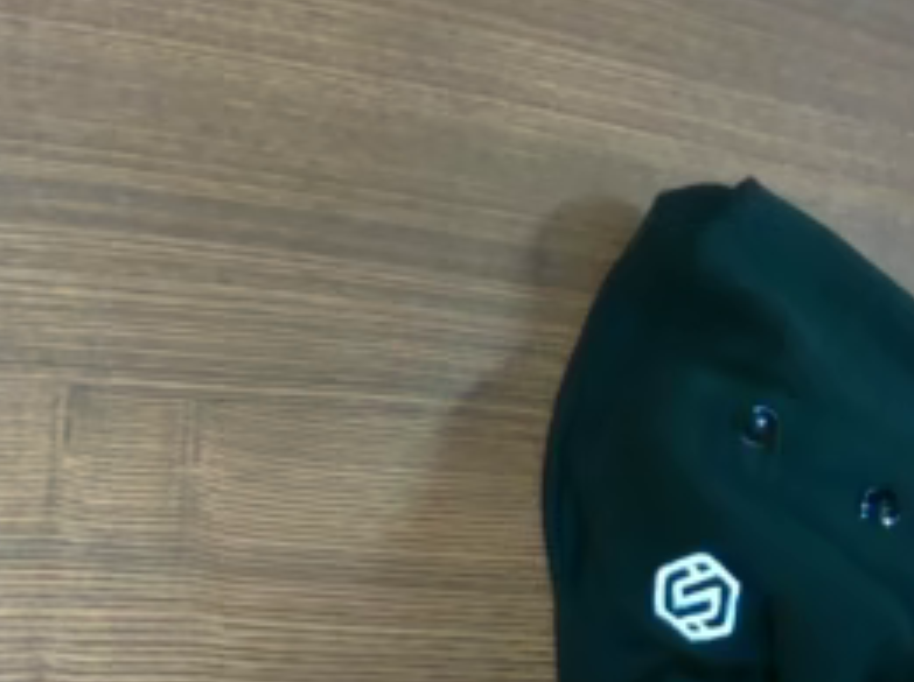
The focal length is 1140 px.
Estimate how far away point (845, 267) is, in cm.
31.8
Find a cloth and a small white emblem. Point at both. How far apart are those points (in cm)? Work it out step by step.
Cloth: at (891, 568), depth ≈ 29.9 cm
Small white emblem: at (698, 592), depth ≈ 30.0 cm
Gap across the image ≈ 5.1 cm
Depth gap = 30.0 − 29.9 = 0.1 cm
Straight-line distance = √(gap across the image² + depth gap²) = √(5.1² + 0.1²) = 5.1 cm
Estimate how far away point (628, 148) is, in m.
0.394
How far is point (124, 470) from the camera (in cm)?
31.2
